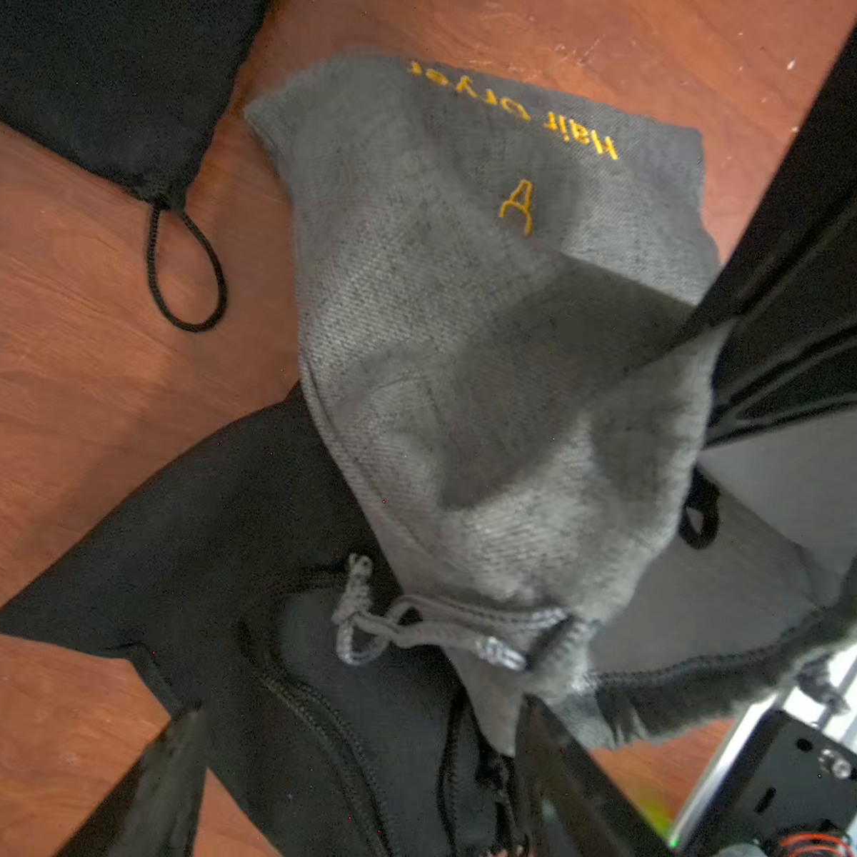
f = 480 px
Q1. In which lateral direction, left or right, does the flat black drawstring pouch located at 77,73 sit relative to the gripper?
A1. Left.

Q2. Compute the lateral displacement of the bulging black pouch located at 212,556 from the center of the fingertips.
A2. Left by 7.0 centimetres.

Q3. Guess how far the bulging black pouch located at 212,556 is from the lens.
A3. 21.8 centimetres.

